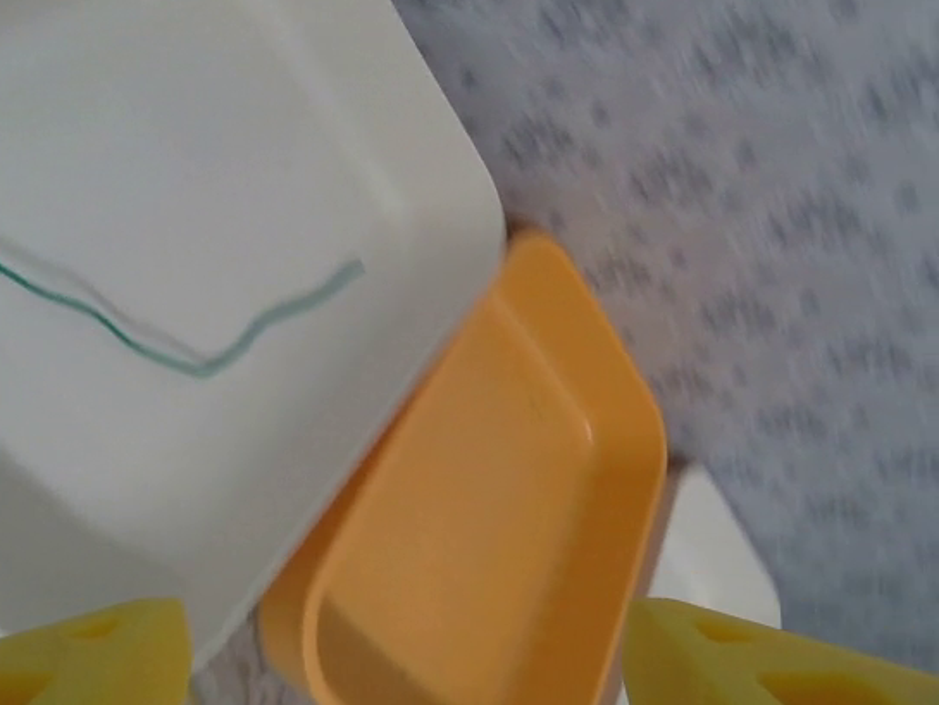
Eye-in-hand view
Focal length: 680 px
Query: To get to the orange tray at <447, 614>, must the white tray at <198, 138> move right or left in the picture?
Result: right
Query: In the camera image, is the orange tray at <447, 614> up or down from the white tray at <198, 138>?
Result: down
